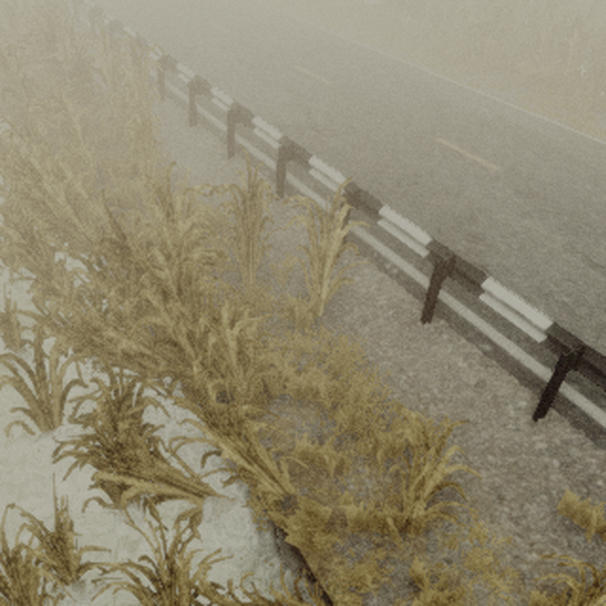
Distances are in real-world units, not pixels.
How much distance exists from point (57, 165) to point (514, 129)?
9805 millimetres

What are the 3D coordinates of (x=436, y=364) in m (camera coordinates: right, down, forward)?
(1.58, 0.79, 7.34)

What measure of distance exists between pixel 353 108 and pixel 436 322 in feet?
26.3

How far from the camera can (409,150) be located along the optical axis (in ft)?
41.5

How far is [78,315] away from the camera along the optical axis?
20.3 ft

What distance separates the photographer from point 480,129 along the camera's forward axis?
46.0 ft

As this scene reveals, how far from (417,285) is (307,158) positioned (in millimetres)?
3026

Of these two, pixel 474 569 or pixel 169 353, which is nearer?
pixel 474 569

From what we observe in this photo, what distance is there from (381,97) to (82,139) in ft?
24.9

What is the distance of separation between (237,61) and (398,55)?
563cm

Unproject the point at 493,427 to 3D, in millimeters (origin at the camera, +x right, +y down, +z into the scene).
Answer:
(2019, 1366, 6491)

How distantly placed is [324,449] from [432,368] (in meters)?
2.28

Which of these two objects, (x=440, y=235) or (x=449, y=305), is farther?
(x=440, y=235)

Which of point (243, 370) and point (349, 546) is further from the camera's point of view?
point (243, 370)

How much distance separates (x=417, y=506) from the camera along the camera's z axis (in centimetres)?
483

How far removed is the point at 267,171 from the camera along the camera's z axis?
38.5 ft

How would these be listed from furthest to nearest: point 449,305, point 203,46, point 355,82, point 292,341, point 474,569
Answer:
point 203,46
point 355,82
point 449,305
point 292,341
point 474,569

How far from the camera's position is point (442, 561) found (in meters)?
4.98

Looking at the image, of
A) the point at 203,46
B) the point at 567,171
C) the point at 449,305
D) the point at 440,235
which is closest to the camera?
the point at 449,305

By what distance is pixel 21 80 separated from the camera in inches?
487

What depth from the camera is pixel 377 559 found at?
4.96m

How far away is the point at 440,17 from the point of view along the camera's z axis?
74.3 ft

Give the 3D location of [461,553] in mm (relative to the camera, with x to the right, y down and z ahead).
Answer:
(1370, 2194, 5067)
